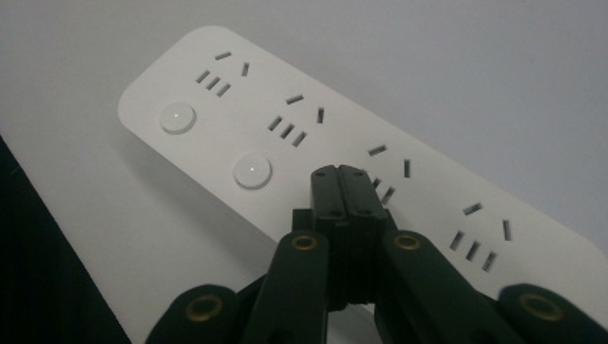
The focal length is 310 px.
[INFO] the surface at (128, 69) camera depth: 18cm
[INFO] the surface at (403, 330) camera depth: 6cm
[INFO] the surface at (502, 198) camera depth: 12cm
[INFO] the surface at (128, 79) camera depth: 18cm
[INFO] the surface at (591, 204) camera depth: 15cm
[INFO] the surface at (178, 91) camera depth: 14cm
